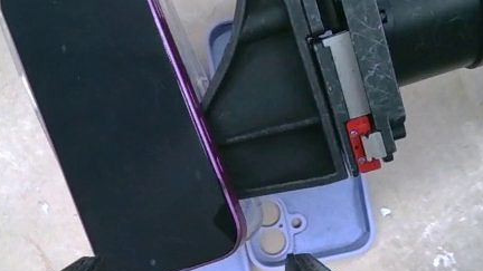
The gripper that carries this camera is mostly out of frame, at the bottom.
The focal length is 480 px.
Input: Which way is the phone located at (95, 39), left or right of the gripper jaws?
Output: left
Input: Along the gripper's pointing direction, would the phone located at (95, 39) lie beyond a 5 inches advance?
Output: no
